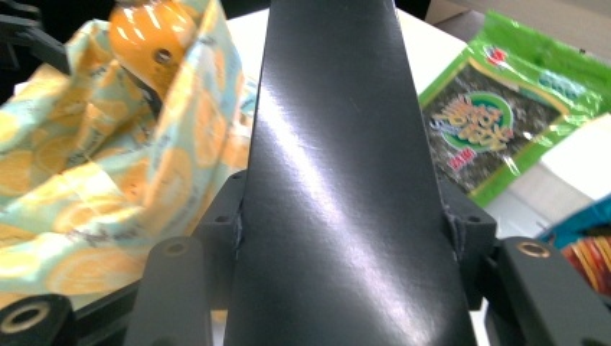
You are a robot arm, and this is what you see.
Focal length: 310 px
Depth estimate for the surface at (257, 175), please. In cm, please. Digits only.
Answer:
8.3
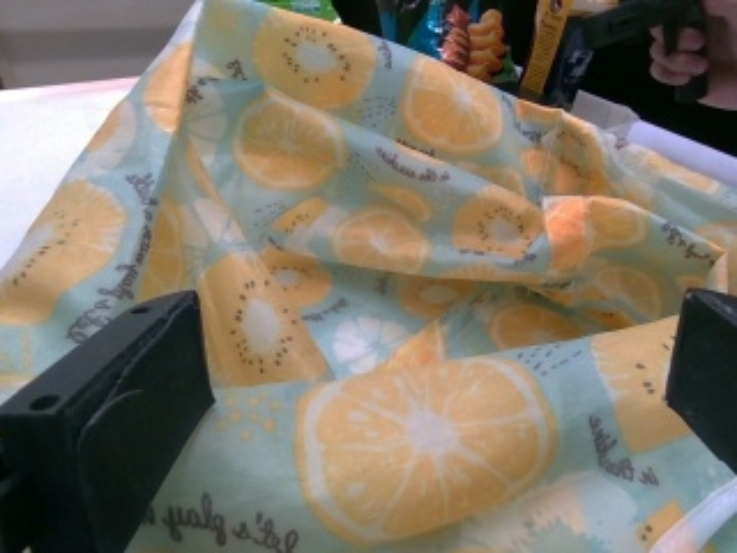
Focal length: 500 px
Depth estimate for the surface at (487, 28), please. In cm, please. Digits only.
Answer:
44.6
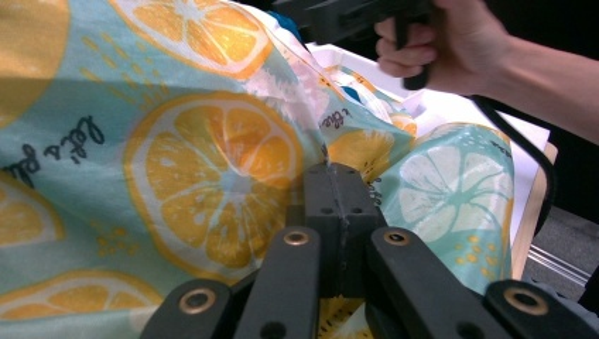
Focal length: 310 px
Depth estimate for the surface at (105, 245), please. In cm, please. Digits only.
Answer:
8.1
